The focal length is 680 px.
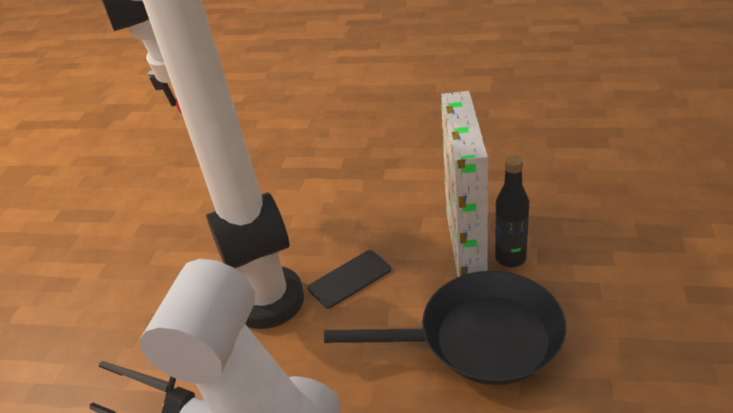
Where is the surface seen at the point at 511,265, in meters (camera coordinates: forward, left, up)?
(1.304, -0.277, -0.112)

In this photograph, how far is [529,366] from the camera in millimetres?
1125

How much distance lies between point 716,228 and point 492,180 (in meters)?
0.456

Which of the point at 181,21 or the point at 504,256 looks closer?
the point at 181,21

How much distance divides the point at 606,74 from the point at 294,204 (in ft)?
3.005

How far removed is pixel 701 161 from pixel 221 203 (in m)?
1.040

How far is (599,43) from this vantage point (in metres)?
1.944

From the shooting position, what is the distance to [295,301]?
4.128 ft

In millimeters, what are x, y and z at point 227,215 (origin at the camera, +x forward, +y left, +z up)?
(1133, 229, -14)

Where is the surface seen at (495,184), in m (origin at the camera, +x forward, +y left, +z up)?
(1.507, -0.285, 0.049)

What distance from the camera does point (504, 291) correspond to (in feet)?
4.074

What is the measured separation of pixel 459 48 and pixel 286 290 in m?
1.052

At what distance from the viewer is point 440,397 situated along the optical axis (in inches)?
43.38

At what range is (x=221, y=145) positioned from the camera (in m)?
1.075

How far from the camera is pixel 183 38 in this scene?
3.258ft

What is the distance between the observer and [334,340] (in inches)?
44.69

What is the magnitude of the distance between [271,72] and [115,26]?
35.60 inches

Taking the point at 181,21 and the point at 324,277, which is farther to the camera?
the point at 324,277

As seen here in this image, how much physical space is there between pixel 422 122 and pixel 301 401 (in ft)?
3.202

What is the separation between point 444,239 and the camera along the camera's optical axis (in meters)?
1.388
